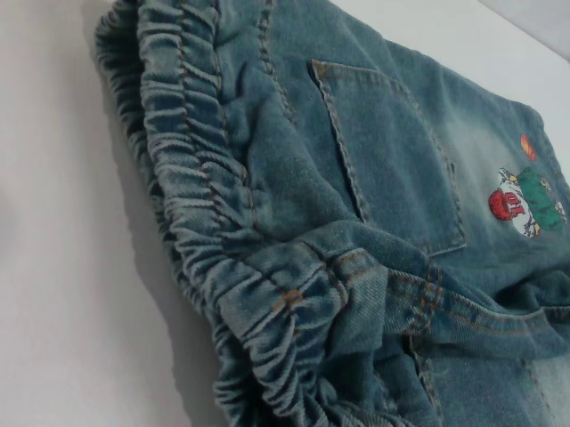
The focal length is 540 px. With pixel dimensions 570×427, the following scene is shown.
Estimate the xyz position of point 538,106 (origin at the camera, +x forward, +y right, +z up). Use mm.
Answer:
(620, 293, 125)

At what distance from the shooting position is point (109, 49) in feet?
0.773

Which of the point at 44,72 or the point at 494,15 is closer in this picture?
the point at 44,72

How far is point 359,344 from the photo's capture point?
226 mm

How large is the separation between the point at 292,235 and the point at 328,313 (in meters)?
0.048

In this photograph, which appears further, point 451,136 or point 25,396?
point 451,136

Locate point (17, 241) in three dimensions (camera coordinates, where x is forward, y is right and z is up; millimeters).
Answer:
(188, -90, -9)

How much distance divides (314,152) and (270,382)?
0.140 m

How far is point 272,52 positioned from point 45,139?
0.140 m

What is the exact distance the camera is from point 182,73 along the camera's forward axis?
0.760ft

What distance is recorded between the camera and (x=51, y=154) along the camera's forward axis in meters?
0.208

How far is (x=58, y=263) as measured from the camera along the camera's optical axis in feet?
0.638

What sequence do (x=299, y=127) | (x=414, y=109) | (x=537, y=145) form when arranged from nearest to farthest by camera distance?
(x=299, y=127) → (x=414, y=109) → (x=537, y=145)

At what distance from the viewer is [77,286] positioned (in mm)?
196

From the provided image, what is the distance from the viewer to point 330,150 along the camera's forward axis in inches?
12.02

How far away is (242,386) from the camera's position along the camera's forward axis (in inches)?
7.80

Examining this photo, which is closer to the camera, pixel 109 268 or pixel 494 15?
pixel 109 268

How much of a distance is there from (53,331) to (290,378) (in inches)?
3.32

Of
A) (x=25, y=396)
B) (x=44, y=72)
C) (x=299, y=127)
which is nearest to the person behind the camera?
(x=25, y=396)

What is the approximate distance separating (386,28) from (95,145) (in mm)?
292

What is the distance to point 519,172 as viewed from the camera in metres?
0.487

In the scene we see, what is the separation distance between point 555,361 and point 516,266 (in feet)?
0.246

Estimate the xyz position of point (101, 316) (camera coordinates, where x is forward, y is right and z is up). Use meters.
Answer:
(0.198, -0.065, -0.036)
